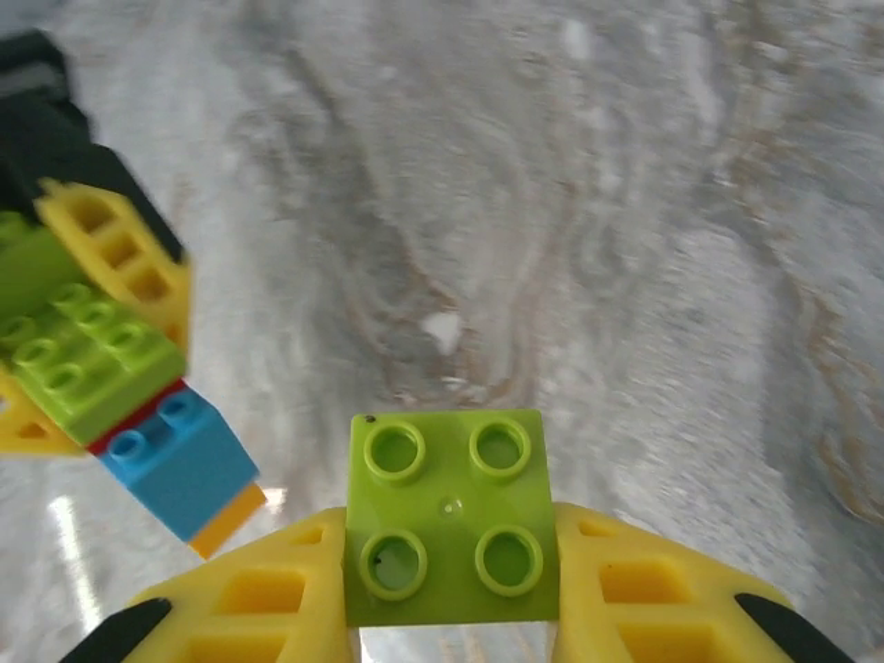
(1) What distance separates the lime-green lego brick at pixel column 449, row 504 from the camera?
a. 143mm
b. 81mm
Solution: b
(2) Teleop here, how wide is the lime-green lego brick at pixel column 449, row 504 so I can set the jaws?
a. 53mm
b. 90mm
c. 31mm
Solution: c
